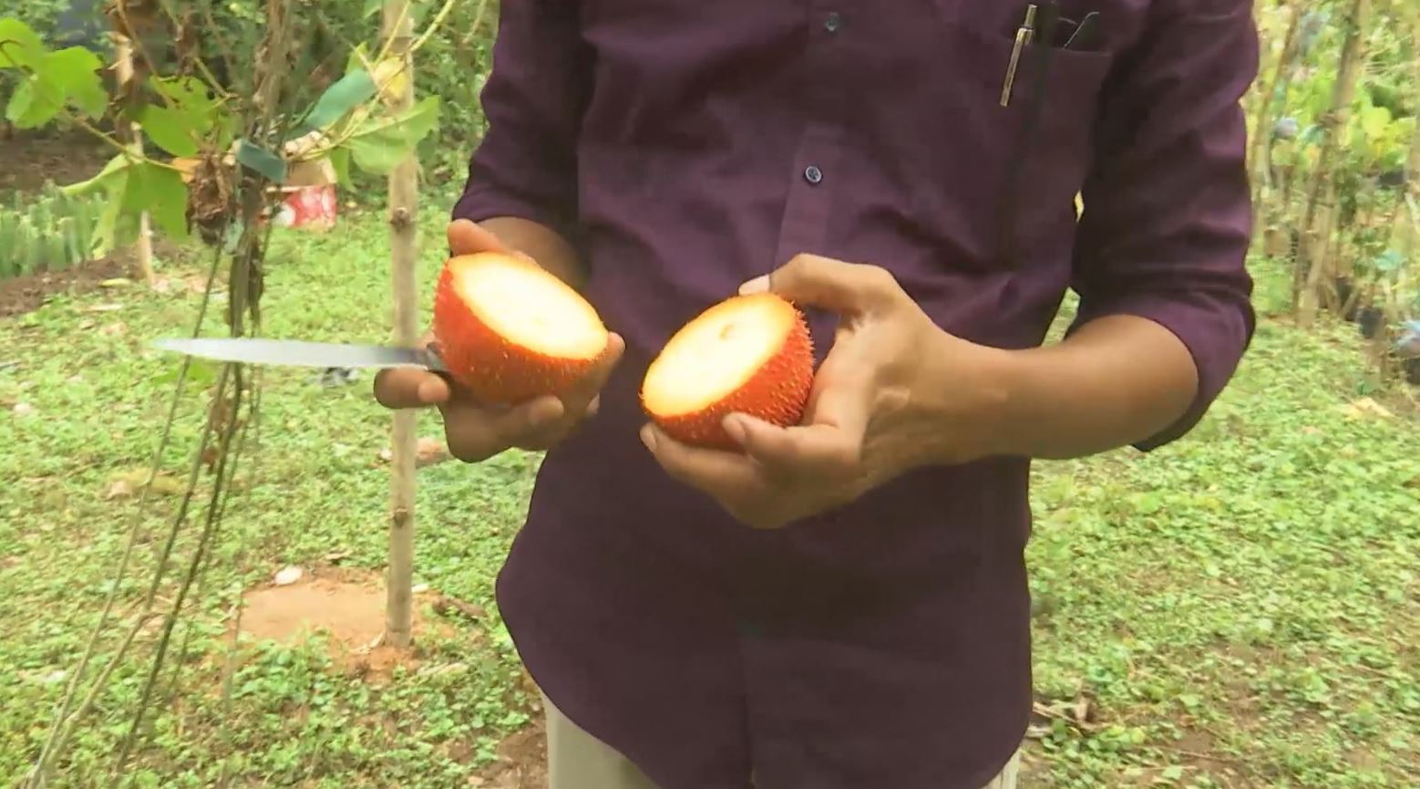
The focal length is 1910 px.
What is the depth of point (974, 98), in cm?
105.4
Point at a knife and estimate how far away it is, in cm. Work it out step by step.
Position in the image: (302, 351)
Endpoints: (154, 346), (446, 368)
Size in pixels = sqrt((446 - 154)^2 + (368 - 346)^2) = 293 px
Real size ≈ 15.4 cm
Distance from the camera = focal length * real size / size in pixels = 1910 * 15.4 / 293 = 100.4 cm
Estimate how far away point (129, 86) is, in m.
1.41
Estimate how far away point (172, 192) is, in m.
1.49
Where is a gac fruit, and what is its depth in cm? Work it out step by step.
Position in the image: (513, 328)
Endpoints: (435, 292), (594, 366)
Size in pixels = sqrt((594 - 435)^2 + (366 - 292)^2) = 175 px
Real size ≈ 9.7 cm
Distance from the camera = focal length * real size / size in pixels = 1910 * 9.7 / 175 = 105.9 cm
